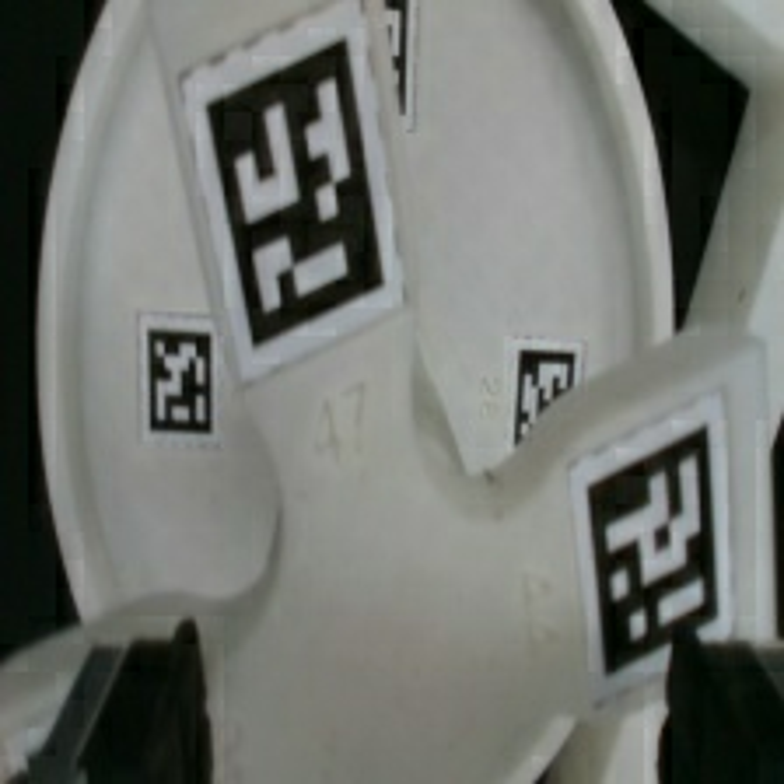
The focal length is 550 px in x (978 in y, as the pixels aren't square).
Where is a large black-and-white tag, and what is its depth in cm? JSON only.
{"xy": [292, 169], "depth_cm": 7.7}
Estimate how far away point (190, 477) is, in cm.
19.2
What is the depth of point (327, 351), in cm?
8.2
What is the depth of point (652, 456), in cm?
8.9
